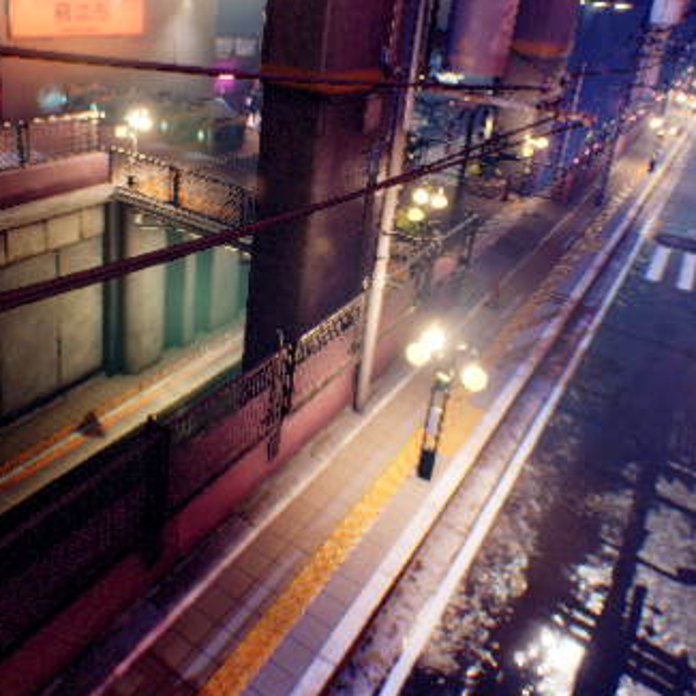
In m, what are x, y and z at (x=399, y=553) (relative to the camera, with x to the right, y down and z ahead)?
(0.58, 2.42, 9.15)

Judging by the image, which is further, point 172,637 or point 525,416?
point 525,416

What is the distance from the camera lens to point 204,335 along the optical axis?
24.8 metres

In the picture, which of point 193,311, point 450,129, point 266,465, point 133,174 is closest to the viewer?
point 266,465

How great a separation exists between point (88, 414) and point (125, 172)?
7364 millimetres

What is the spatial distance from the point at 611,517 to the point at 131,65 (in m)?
9.78

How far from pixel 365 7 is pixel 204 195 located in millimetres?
10041

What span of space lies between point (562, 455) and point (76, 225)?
45.5ft

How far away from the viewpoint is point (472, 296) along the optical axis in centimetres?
1588

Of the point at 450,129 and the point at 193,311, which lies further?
the point at 193,311

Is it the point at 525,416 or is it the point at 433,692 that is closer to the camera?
the point at 433,692

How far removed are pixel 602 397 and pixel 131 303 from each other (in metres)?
13.7

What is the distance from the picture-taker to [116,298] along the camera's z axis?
20.7 metres

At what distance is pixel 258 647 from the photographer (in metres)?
7.76

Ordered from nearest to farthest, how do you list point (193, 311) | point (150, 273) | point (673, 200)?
point (150, 273), point (193, 311), point (673, 200)

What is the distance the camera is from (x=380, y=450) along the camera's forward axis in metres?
10.8

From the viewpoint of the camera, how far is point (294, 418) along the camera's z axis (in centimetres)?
997

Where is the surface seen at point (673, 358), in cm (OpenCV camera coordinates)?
(669, 6, 1511)

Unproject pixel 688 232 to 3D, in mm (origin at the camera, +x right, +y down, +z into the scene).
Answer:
(11054, -3970, 23046)

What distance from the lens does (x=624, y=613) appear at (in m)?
9.21

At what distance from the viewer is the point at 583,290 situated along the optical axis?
17.2 meters

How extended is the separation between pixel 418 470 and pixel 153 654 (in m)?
4.36

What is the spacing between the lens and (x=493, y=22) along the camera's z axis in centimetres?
779
